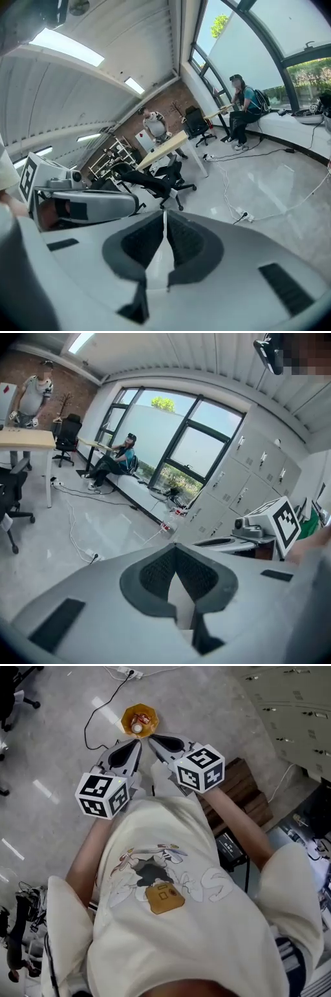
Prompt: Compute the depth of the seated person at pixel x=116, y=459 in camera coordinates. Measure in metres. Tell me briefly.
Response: 1.69 m from the camera.

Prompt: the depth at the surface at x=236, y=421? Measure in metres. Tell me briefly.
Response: Close to 1.22 m.

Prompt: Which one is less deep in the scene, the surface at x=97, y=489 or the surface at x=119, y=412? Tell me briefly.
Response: Going with the surface at x=97, y=489.

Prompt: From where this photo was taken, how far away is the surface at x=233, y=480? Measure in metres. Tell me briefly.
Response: About 0.84 m from the camera.

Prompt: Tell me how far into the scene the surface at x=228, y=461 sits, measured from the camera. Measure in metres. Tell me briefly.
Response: Maybe 0.83 m.

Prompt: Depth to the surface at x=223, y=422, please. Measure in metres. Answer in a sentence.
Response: I'd estimate 1.32 m.

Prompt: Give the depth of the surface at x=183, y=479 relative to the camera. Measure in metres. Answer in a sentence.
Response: That's 1.78 m.

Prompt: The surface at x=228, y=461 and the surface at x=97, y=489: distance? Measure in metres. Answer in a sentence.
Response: That's roughly 2.12 m.

